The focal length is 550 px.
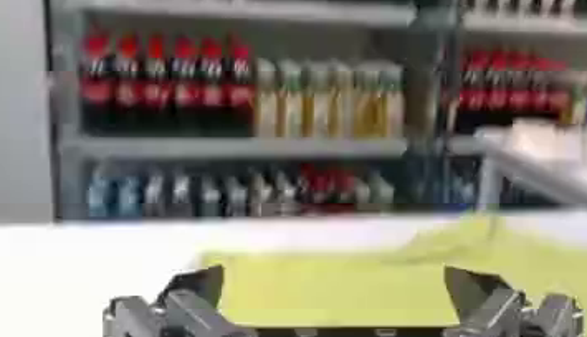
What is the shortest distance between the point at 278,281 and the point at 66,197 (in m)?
0.899

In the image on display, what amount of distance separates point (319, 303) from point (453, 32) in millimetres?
1021

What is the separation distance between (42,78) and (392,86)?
1.158m

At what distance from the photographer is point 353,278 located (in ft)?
1.968

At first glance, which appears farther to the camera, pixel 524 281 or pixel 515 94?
pixel 515 94

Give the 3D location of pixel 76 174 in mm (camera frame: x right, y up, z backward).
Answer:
(-534, -13, -1358)

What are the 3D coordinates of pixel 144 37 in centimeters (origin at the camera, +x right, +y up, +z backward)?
(-44.4, 39.5, -162.4)

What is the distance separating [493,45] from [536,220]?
1152 millimetres

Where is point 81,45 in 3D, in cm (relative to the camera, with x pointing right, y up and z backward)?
(-53.8, 31.5, -138.3)

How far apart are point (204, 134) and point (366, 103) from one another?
44.9 centimetres

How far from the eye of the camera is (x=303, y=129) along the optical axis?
4.893ft

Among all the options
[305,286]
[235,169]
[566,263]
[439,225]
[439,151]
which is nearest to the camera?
[305,286]

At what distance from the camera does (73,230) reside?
27.18 inches

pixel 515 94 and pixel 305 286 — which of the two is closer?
pixel 305 286

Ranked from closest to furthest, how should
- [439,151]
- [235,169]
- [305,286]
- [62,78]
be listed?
1. [305,286]
2. [62,78]
3. [439,151]
4. [235,169]

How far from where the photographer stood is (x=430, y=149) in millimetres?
1478

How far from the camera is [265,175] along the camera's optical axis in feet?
5.419

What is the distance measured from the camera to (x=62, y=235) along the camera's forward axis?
674 millimetres

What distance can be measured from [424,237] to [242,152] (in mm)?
782

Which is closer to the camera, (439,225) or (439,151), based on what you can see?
(439,225)

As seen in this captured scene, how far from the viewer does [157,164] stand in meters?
1.633

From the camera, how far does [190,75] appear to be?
139.4 centimetres

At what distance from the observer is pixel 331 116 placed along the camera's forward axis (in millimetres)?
1489
